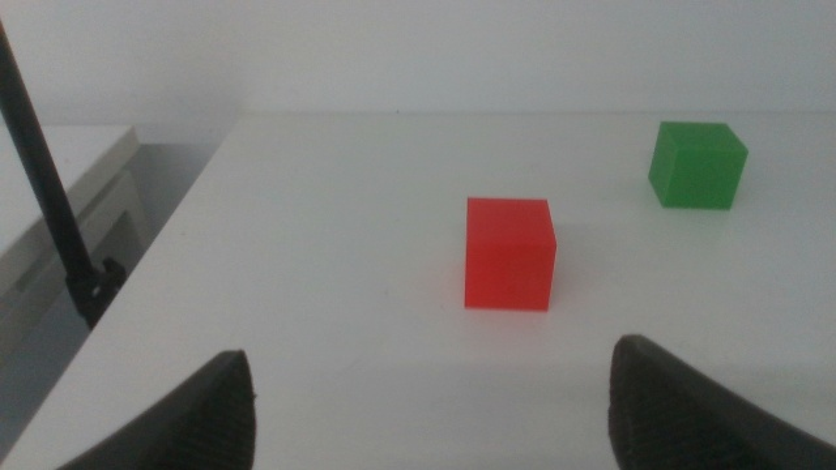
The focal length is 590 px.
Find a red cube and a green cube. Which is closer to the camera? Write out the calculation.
Red cube: at (510, 255), depth: about 34.5 cm
Green cube: at (699, 166), depth: about 45.0 cm
Comparison: 34.5 < 45.0
Closer: red cube
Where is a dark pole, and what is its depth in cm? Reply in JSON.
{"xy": [46, 184], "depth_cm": 44.4}
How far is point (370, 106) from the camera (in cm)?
63.9
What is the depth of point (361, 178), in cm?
52.4
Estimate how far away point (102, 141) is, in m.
0.577
